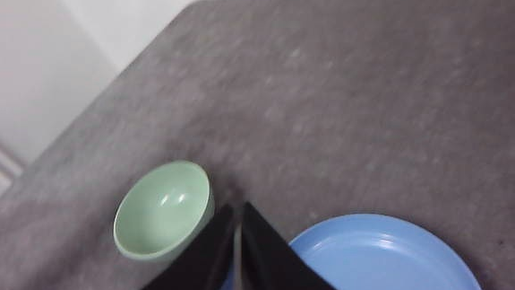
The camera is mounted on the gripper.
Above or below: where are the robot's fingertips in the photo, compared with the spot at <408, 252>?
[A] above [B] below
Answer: A
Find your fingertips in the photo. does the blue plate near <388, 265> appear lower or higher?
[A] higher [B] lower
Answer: B
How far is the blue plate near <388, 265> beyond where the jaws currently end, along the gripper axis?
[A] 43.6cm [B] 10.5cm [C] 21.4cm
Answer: C
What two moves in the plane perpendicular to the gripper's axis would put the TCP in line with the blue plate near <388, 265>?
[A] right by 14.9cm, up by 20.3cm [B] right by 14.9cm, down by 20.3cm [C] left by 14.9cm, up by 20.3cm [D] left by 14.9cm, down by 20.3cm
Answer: B
